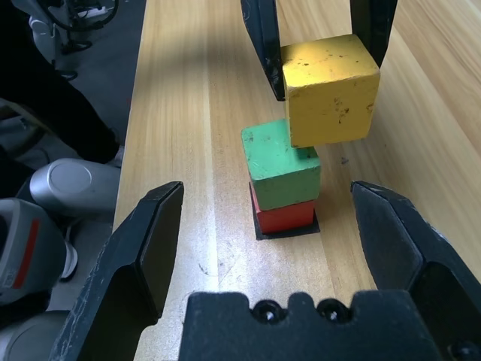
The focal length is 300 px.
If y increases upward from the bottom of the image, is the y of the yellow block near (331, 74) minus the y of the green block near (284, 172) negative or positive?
Positive.
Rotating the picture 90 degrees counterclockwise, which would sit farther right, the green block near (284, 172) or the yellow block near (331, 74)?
The green block.
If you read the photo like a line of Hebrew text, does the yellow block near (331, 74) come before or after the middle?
Before.
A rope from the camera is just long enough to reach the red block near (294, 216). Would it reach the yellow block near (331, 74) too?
Yes.
